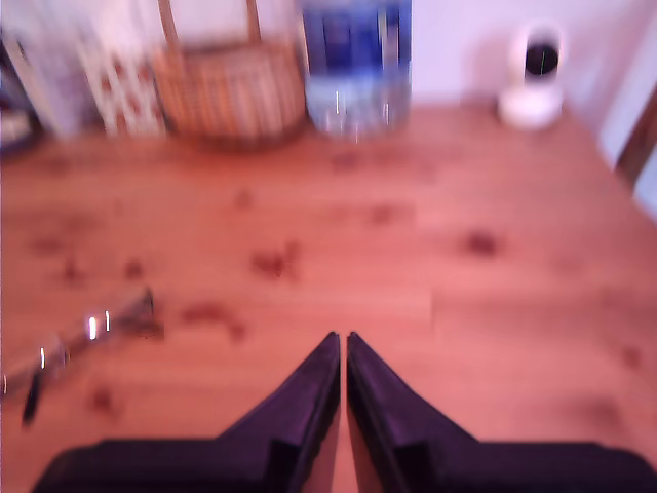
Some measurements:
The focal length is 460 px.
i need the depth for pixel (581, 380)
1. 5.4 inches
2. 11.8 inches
2
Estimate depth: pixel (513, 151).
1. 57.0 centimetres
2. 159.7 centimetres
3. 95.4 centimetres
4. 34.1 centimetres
1
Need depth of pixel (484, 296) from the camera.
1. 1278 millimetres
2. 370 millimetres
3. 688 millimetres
2
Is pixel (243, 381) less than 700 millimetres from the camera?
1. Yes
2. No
1
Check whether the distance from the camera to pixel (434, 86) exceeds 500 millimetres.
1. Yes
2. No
1
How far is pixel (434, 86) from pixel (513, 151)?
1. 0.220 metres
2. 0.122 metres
1
